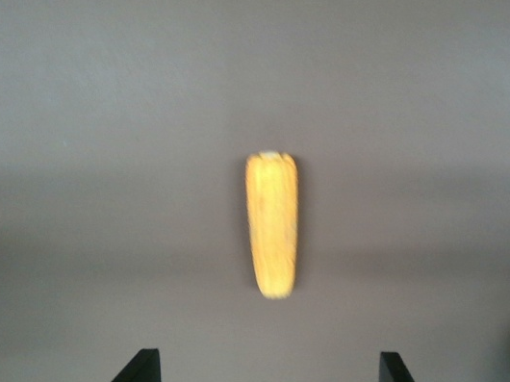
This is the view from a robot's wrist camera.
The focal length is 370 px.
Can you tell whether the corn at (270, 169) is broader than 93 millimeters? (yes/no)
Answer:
No.
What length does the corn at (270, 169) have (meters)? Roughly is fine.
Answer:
About 0.16 meters.
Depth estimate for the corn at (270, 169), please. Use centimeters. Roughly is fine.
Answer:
About 36 centimeters.
